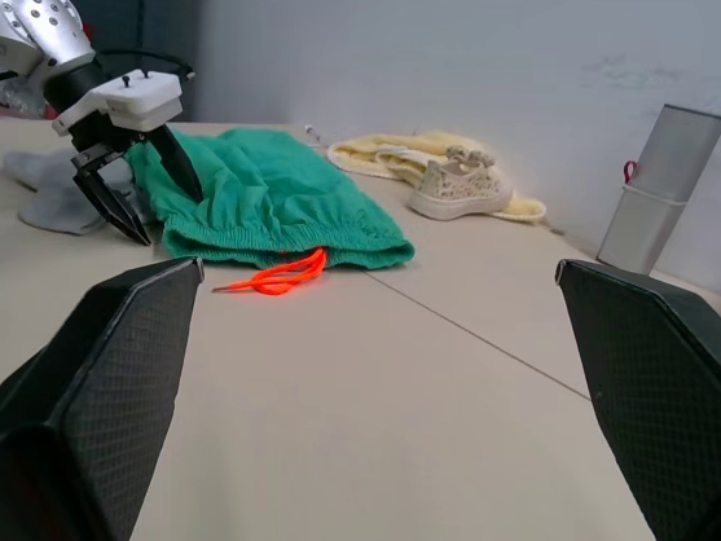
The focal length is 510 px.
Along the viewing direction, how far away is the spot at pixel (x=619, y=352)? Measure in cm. Close to 8.0 cm.
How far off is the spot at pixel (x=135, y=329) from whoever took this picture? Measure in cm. It's about 7.0 cm away.
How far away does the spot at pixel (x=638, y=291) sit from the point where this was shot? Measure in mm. 76 mm or so.
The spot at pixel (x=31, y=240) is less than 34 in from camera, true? Yes
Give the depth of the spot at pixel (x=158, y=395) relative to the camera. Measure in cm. About 7.8 cm.
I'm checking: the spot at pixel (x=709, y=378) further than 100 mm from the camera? No
